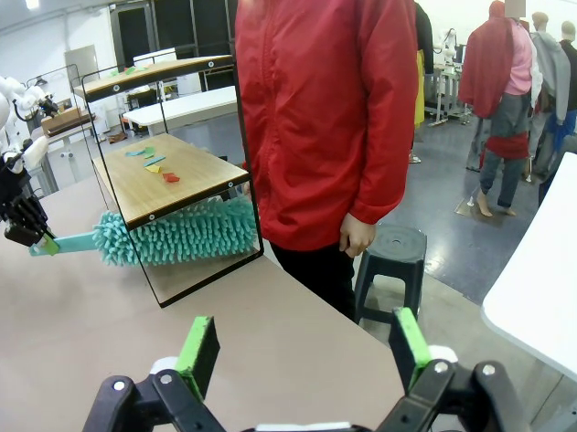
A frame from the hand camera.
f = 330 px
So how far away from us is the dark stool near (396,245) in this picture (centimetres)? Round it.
Maybe 131 centimetres.
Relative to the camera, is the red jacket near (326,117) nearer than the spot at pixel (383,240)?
yep
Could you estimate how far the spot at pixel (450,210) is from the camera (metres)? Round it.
It's 2.22 metres away.
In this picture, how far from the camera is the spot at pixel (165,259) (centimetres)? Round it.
That's 52 centimetres.
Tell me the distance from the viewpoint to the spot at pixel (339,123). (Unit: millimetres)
Around 563 millimetres.
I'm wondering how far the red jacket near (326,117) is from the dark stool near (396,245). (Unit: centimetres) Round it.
It comes to 89 centimetres.
